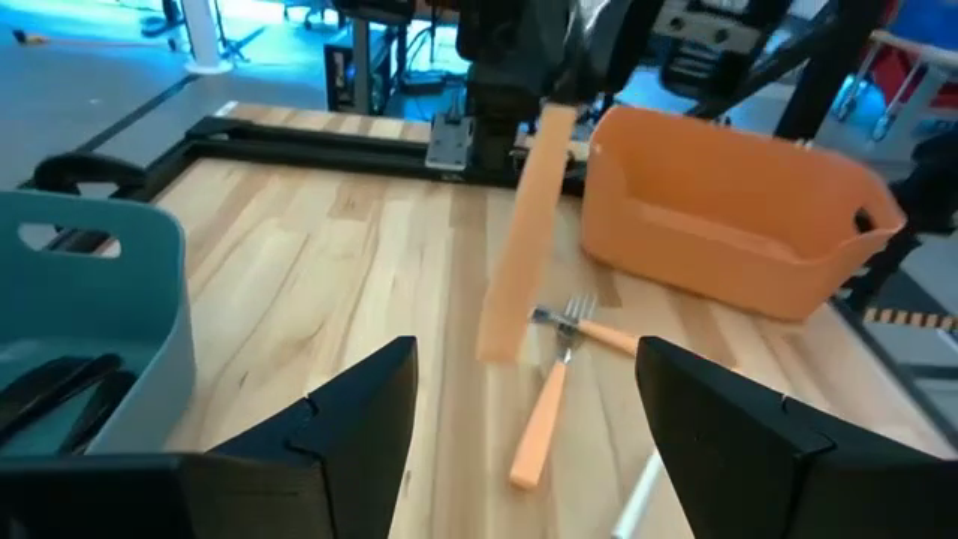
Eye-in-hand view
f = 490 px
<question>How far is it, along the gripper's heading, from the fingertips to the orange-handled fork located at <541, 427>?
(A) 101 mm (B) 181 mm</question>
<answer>B</answer>
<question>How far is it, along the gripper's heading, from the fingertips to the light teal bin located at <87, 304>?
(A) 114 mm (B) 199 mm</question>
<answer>B</answer>
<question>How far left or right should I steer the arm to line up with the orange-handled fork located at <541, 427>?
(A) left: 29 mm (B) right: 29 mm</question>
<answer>B</answer>
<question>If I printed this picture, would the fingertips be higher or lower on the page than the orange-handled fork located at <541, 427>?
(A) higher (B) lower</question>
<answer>A</answer>
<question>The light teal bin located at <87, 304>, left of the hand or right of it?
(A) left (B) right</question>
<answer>A</answer>
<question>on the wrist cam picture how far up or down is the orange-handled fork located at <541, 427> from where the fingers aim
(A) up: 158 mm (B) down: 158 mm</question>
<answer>B</answer>
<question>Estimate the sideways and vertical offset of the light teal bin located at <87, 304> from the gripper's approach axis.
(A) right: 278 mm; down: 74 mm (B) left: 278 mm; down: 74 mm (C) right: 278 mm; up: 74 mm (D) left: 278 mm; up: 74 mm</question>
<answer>B</answer>
